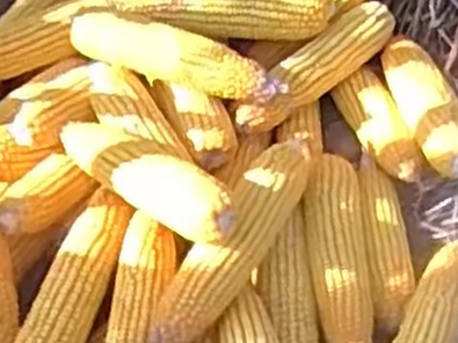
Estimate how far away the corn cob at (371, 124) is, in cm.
93.8
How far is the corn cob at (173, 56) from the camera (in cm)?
90.3
